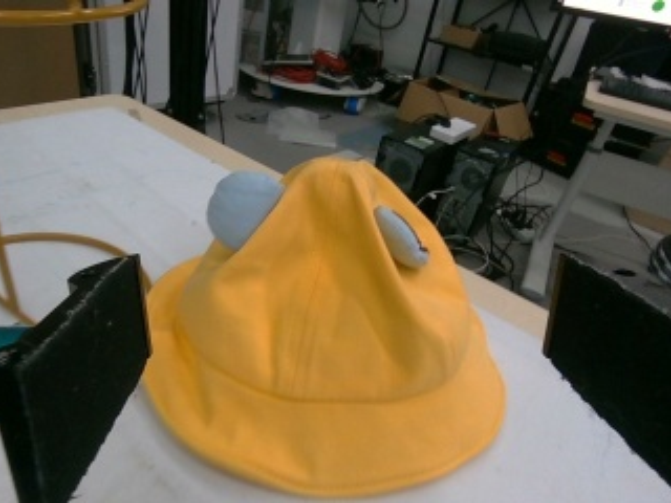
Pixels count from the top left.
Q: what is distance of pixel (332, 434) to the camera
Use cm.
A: 21.6
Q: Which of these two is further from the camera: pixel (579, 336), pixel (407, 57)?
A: pixel (407, 57)
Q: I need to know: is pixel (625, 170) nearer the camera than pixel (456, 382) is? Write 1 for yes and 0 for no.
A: 0
